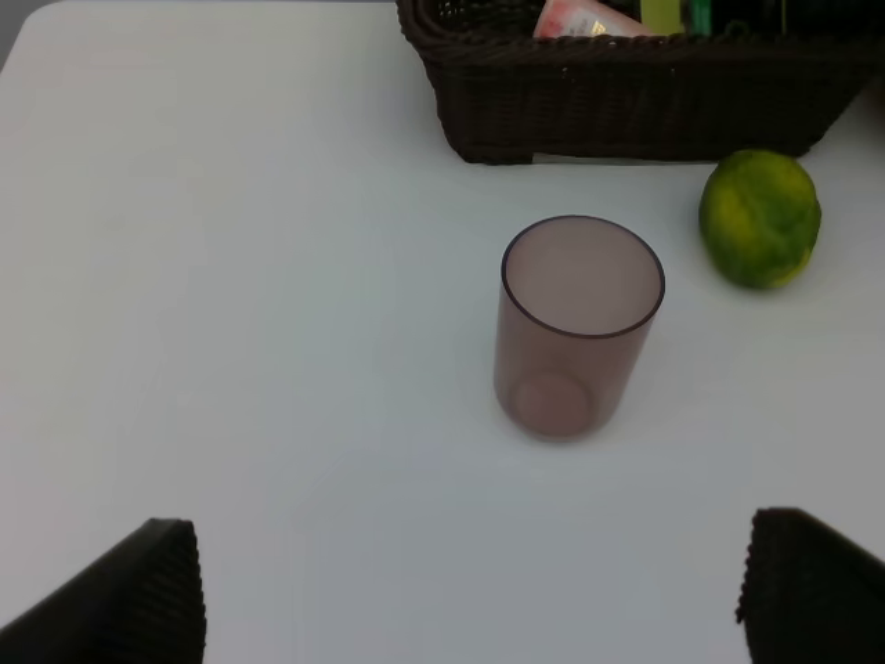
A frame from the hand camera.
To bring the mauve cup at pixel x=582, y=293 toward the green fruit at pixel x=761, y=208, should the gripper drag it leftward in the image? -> no
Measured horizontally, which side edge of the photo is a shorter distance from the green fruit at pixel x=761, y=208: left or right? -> right
